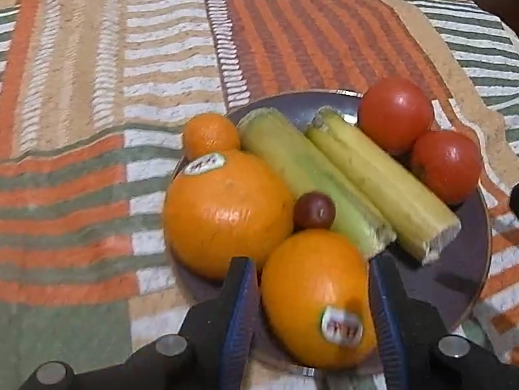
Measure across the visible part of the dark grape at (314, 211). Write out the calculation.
Physical span ≈ 1.9 cm
Opposite edges: (294, 211), (335, 211)
Apparent span = 335 - 294 = 41 px
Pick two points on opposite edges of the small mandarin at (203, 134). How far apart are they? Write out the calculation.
Physical span ≈ 3.3 cm
Opposite edges: (182, 140), (235, 127)
Apparent span = sqrt((235 - 182)^2 + (140 - 127)^2) = 55 px
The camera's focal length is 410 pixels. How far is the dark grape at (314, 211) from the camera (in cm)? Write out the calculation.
Depth = focal length * physical span / apparent span = 410 * 1.9 / 41 = 19.0 cm
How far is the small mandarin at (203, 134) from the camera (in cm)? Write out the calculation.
Depth = focal length * physical span / apparent span = 410 * 3.3 / 55 = 24.6 cm
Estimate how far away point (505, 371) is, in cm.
6.6
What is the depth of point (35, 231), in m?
0.209
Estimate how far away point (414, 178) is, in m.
0.235
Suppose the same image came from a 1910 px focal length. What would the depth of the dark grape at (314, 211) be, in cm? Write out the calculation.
Depth = focal length * physical span / apparent span = 1910 * 1.9 / 41 = 88.5 cm
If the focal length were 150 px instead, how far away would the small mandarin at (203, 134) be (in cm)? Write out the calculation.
Depth = focal length * physical span / apparent span = 150 * 3.3 / 55 = 9.0 cm
